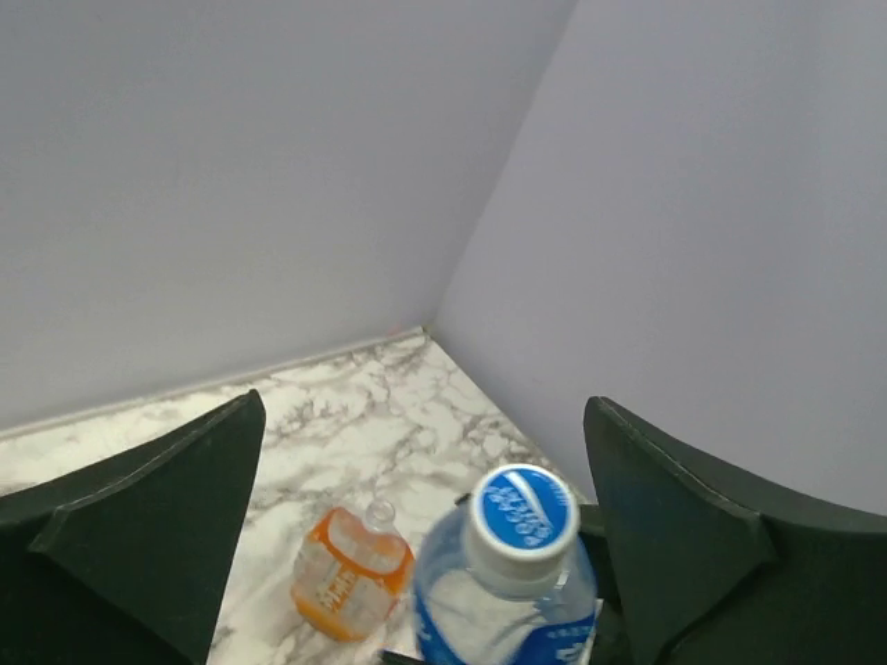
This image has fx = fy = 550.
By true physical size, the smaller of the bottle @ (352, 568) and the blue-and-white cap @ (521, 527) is the blue-and-white cap.
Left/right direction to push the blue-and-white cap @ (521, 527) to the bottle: left.
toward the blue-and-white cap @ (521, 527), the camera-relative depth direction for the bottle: closer
